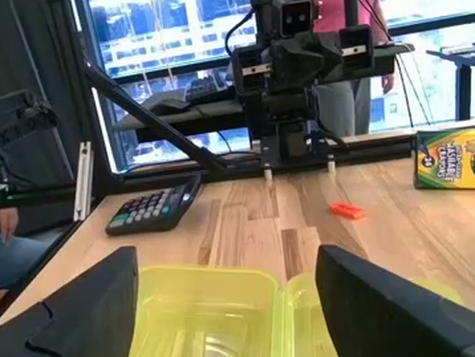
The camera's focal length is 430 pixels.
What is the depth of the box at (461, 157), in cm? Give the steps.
Actual size ≈ 7.7 cm
Edge pixels: (461, 129), (461, 187)
Size in the image = 187 - 129 = 58 px
Distance from the camera = focal length · actual size / size in the image = 430 · 7.7 / 58 = 57.1 cm
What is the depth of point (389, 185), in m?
0.636
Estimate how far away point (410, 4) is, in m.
3.142
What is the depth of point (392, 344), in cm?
7.3
